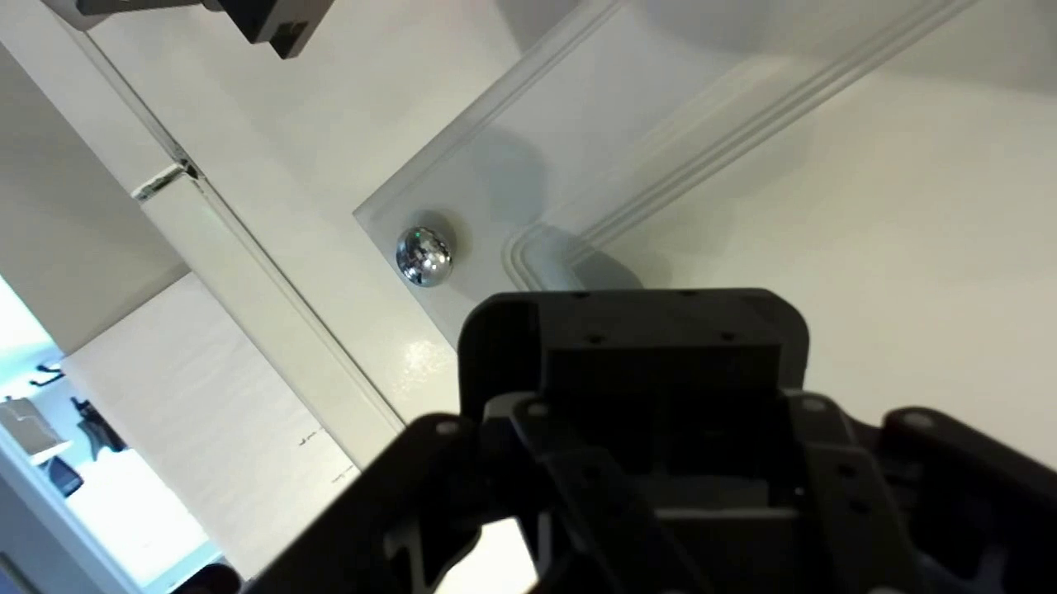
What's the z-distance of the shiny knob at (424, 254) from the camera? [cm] ~32.3 centimetres
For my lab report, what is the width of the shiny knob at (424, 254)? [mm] ~33 millimetres
